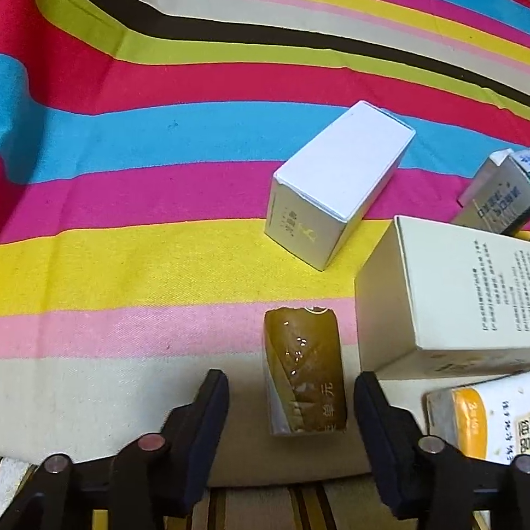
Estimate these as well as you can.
the brown packet grasp width = 1.1 inches
real distance the striped cloth @ (x=132, y=142) to the brown packet @ (x=304, y=372) = 6.7 inches
farther one between the brown packet and the striped cloth = The striped cloth
